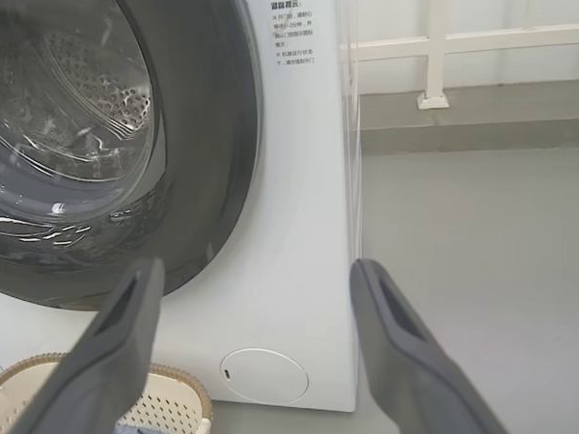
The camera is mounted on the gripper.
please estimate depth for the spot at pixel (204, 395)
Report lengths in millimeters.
477 mm
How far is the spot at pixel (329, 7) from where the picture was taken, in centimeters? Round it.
32 cm
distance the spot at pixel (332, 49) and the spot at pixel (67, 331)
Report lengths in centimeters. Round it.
46 cm
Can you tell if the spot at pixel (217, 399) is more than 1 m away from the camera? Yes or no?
No
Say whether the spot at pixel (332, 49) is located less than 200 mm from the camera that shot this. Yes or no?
No
